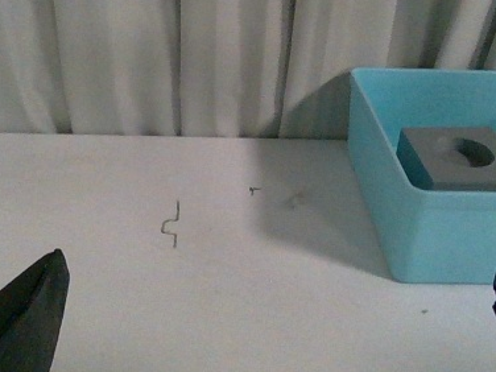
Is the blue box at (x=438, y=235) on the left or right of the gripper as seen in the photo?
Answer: right
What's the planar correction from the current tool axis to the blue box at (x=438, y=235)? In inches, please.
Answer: right 6.3 inches; down 7.7 inches
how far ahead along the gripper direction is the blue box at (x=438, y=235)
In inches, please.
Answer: ~9.6 inches
